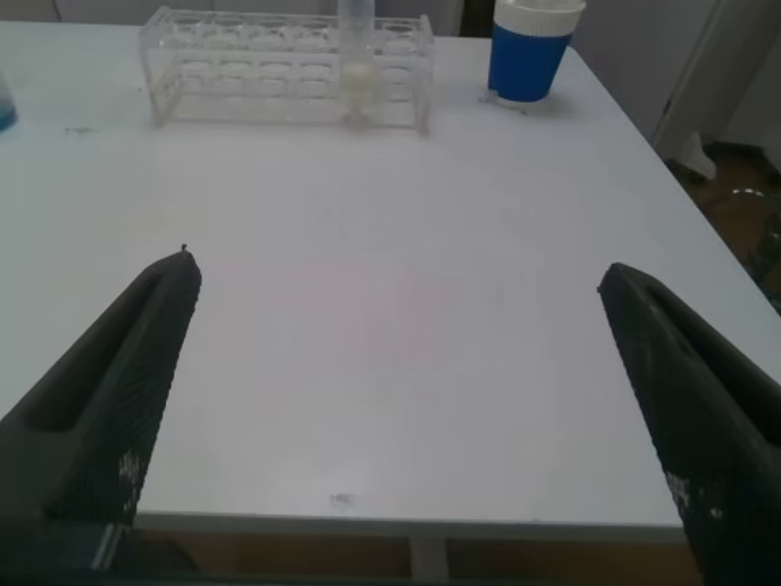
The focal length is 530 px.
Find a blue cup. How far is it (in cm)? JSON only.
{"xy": [534, 23], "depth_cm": 44.6}
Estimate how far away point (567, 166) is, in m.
0.432
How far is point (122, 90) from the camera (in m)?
0.509
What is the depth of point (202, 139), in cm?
44.5
